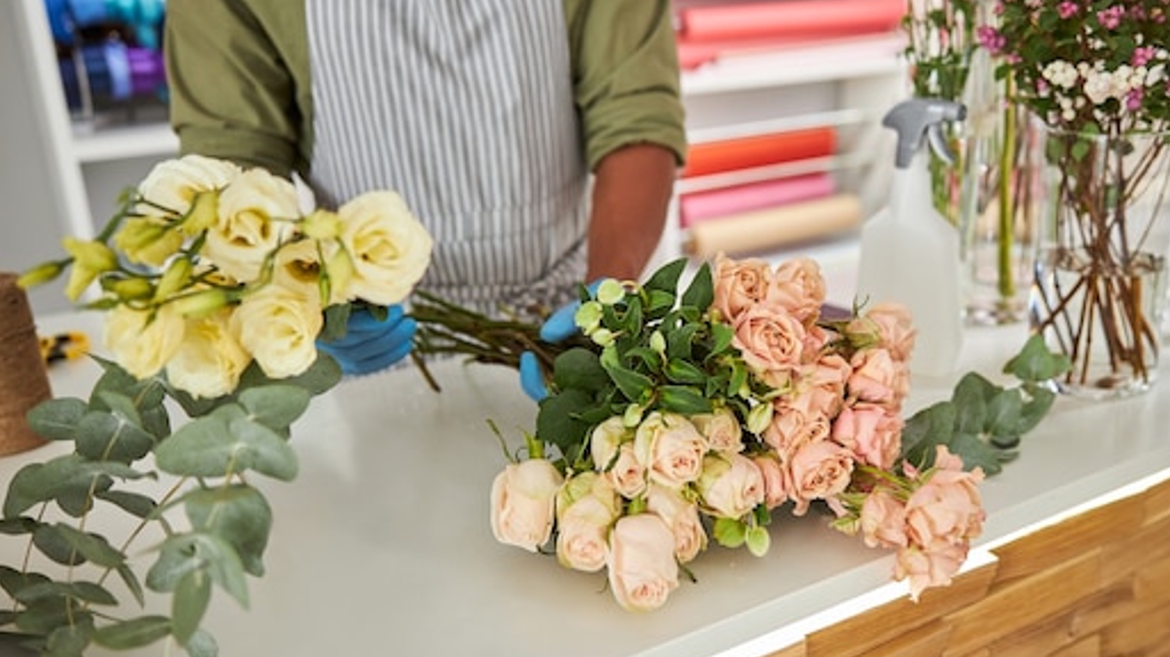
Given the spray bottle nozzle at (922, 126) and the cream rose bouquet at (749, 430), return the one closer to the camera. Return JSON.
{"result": "cream rose bouquet"}
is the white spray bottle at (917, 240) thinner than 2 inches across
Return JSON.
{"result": false}
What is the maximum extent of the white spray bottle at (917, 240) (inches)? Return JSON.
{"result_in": 9.7}
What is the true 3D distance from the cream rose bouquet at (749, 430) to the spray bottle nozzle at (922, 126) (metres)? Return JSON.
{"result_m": 0.394}
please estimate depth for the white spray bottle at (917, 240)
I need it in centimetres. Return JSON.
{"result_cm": 156.7}
